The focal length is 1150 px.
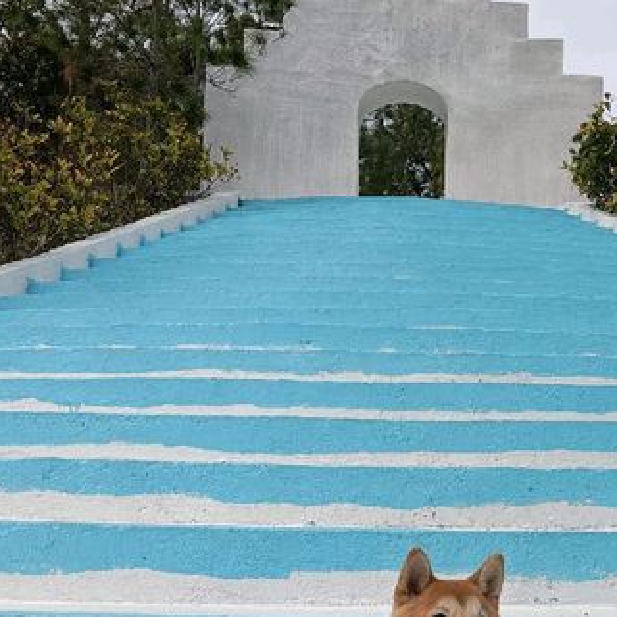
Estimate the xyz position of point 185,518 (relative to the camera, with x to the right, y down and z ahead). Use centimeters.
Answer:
(-43, 74, 405)

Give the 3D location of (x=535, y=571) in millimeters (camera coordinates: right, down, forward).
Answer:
(729, 848, 3611)

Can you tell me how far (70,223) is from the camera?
9272mm

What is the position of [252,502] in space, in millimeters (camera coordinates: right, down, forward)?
(-197, 686, 4056)

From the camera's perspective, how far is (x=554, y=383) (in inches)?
196

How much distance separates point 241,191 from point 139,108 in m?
2.96

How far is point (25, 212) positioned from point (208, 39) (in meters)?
6.81

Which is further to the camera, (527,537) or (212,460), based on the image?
(212,460)

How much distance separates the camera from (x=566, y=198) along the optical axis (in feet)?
51.7

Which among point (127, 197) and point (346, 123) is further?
point (346, 123)

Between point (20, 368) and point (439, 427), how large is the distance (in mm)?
2215

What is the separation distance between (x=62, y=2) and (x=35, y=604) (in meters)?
11.1

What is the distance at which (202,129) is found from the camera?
1581 cm

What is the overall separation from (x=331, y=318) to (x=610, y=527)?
283 centimetres

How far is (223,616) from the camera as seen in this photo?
3.26 meters

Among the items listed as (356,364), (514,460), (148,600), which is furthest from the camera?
(356,364)

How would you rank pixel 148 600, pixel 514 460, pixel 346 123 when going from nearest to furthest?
pixel 148 600 → pixel 514 460 → pixel 346 123

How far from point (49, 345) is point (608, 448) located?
9.47ft

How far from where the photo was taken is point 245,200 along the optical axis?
48.2ft

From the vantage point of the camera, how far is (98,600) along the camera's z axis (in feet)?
12.0

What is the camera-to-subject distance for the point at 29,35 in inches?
517

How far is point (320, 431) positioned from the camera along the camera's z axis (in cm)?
444
